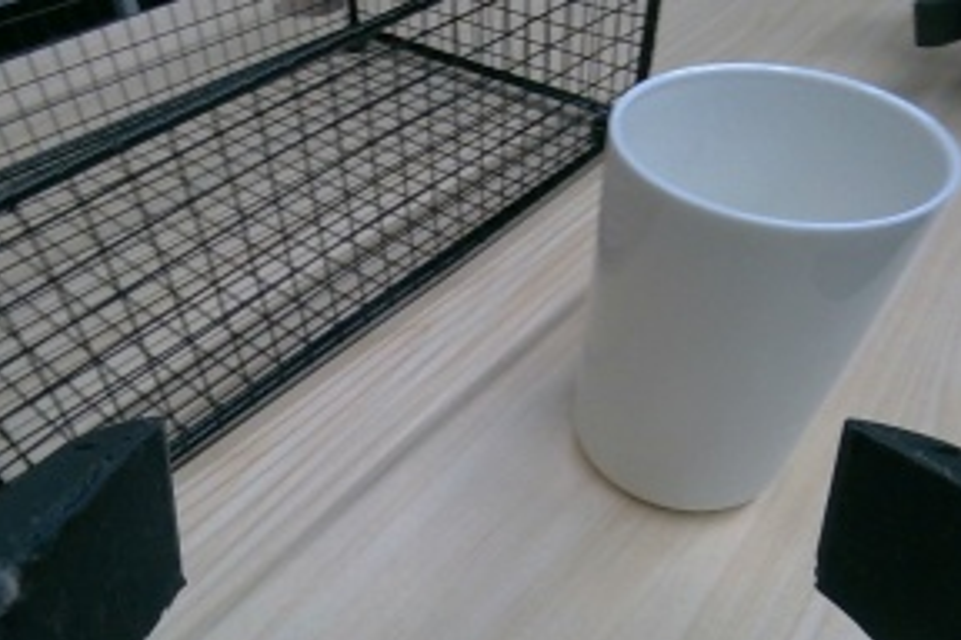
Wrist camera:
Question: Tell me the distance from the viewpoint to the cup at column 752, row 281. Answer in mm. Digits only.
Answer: 143

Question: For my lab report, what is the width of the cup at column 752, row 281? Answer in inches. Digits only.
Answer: 2.6

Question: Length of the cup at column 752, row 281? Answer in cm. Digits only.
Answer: 11.5

